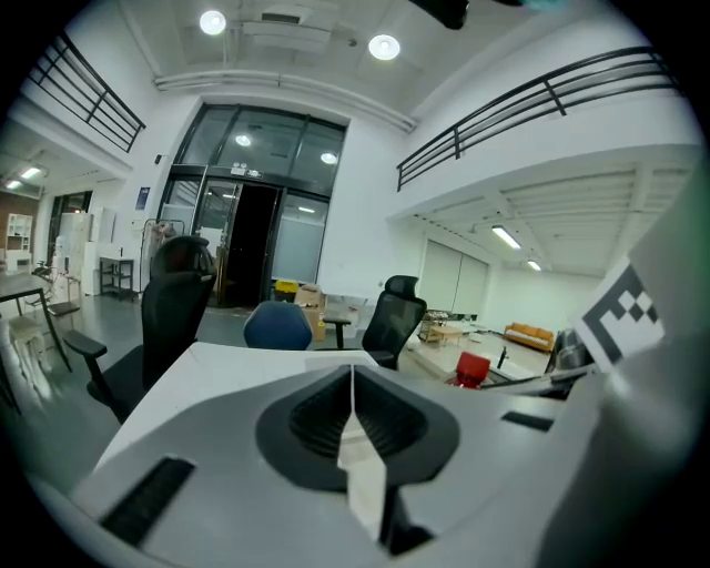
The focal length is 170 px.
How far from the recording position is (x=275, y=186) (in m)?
2.728

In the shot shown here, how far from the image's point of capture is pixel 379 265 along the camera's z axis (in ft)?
11.365

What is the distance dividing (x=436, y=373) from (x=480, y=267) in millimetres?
4705

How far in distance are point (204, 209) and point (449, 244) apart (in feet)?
18.681

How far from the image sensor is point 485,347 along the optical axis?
354.6cm

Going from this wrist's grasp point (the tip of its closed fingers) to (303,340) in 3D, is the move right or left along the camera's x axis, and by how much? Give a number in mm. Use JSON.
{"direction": "left", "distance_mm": 342}

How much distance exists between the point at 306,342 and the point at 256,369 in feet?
2.042

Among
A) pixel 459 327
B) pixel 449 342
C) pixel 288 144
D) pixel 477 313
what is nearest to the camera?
pixel 288 144

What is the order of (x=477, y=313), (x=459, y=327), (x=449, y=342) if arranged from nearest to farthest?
(x=449, y=342)
(x=459, y=327)
(x=477, y=313)

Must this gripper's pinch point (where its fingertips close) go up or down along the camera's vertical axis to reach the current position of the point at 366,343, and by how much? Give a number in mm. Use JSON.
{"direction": "down", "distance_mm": 440}

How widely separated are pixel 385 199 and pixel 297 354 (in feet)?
11.667

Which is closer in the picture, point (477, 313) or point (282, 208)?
point (282, 208)

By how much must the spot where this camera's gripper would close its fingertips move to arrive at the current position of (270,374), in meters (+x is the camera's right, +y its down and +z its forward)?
(-0.261, 0.218, 0.326)

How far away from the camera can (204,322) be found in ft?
6.728

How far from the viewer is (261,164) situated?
8.627 feet

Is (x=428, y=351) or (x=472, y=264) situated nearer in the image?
(x=428, y=351)

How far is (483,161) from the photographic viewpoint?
1.372m

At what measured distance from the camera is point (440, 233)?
13.101ft

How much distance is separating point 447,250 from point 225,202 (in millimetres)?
5316

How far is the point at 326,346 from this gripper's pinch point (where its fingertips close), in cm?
237.8

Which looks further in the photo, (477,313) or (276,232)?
(477,313)

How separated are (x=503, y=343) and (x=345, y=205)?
5883 mm

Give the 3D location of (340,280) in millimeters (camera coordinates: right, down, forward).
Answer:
(-279, -77, 3204)

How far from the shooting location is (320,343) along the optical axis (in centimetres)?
234.9

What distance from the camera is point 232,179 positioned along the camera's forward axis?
2408 millimetres

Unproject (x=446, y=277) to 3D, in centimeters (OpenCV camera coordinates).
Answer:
(259.3, -17.6, 437.4)

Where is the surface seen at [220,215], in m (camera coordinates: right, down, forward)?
(-2.471, -1.262, 2.473)
